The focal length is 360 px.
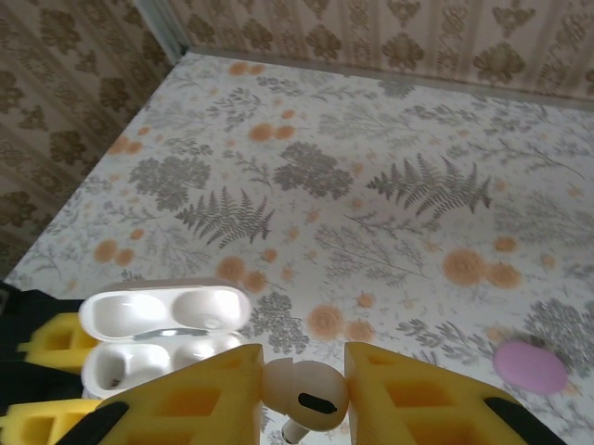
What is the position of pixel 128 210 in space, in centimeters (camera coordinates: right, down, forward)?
(-27.6, -1.8, 58.2)

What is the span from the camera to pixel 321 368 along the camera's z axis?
9.2cm

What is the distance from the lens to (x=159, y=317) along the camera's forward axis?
13.4cm

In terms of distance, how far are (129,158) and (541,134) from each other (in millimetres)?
646

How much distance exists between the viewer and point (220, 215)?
0.536 m

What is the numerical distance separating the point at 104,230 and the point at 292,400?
0.576 metres

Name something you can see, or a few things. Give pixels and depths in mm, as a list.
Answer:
- open case (158, 338): 137 mm
- white earbud (304, 391): 91 mm
- pink case (529, 366): 336 mm

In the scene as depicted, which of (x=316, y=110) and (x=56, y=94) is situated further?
(x=56, y=94)

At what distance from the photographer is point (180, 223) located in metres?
0.545

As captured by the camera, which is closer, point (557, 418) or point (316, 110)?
point (557, 418)

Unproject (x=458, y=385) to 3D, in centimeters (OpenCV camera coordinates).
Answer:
(3.0, 3.0, 6.7)

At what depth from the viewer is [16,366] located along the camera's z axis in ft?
0.480

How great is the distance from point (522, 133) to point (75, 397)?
55.4 centimetres

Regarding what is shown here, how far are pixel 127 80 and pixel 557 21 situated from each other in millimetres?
735

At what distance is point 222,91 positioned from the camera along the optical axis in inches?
26.38

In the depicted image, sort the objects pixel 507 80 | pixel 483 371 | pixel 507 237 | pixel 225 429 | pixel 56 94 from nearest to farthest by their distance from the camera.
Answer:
pixel 225 429 → pixel 483 371 → pixel 507 237 → pixel 507 80 → pixel 56 94

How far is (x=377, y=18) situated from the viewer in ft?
1.797

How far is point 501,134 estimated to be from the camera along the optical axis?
1.608 feet
